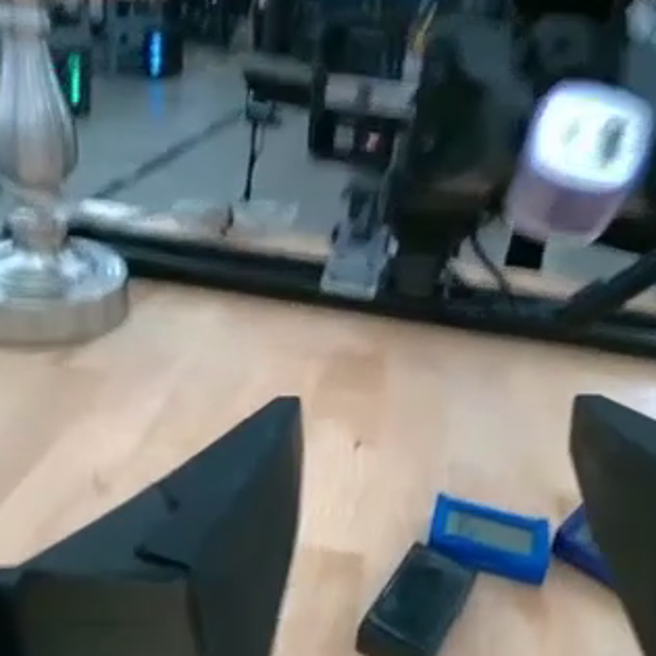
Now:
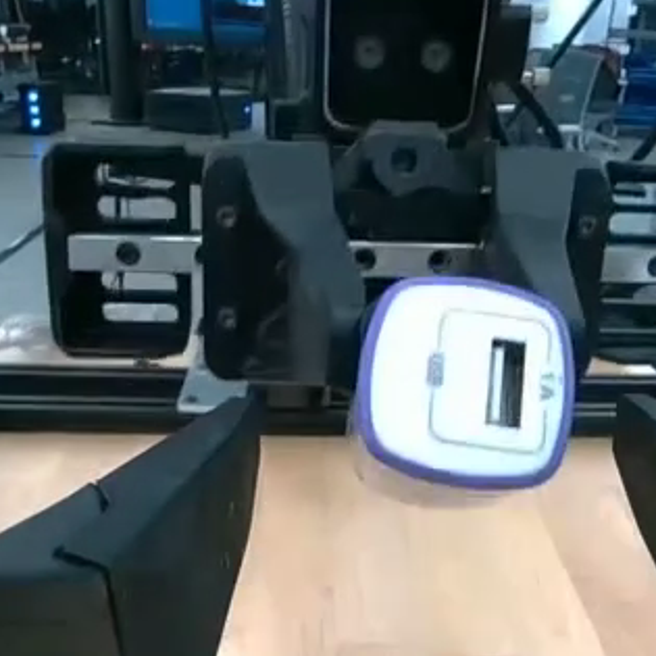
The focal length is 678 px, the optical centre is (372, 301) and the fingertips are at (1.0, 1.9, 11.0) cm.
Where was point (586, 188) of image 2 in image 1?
out of view
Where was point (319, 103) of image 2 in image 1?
[504, 2]
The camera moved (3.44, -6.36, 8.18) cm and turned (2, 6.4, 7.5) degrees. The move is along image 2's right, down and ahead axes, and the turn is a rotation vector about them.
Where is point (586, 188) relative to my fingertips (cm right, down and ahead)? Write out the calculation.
Same point in image 1: out of view, so can't triangulate
Depth by eye ≈ 16.7 cm
Right of the camera = (x - centre x) × depth / focal length = (586 - 372) × 16.7 / 678 = 5.3 cm
Down from the camera = (y - centre y) × depth / focal length = (188 - 301) × 16.7 / 678 = -2.8 cm
From the fingertips = (right, down, depth) - fingertips = (5.3, -2.8, 16.7) - (1.0, 1.9, 11.0) = (4.3, -4.7, 5.7) cm
Would closing now pinch that exact spot? no
